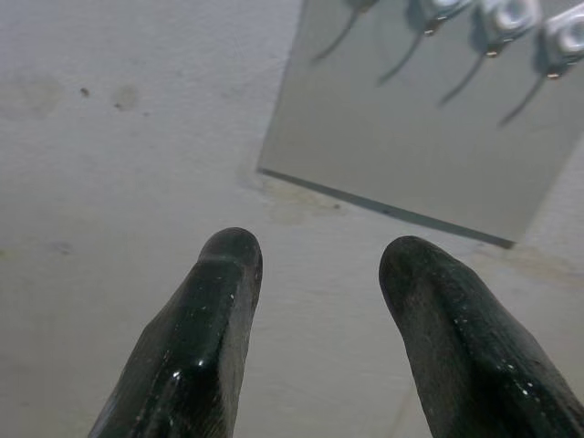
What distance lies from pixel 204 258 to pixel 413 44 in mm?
325

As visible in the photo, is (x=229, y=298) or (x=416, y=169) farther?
(x=416, y=169)

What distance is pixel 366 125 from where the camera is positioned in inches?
14.13

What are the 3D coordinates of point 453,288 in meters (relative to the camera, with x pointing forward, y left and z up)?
(0.072, -0.031, -0.014)

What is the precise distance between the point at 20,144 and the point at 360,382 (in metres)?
0.487

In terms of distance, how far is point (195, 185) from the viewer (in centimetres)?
38.8

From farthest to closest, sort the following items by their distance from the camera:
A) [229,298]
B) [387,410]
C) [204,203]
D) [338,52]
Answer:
[387,410], [204,203], [338,52], [229,298]

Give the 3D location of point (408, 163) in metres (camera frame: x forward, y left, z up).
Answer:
(0.373, -0.113, 0.056)

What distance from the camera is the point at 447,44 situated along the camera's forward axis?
0.329m

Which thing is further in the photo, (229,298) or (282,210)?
(282,210)

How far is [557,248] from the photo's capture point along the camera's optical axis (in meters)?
0.411

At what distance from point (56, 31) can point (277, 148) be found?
228mm

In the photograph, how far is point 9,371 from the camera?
493 mm

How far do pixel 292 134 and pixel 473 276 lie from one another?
1.007 feet

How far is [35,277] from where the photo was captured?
0.435 m

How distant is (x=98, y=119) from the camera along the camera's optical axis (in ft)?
1.193

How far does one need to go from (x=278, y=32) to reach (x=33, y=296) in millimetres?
417

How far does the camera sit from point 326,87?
34.6cm

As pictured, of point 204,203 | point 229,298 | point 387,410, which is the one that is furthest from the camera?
point 387,410

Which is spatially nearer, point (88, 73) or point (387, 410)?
point (88, 73)

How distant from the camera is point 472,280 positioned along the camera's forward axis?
0.244 ft

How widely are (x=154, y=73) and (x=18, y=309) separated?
0.343 metres

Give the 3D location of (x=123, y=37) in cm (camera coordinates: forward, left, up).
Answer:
(33.5, 15.8, 16.7)
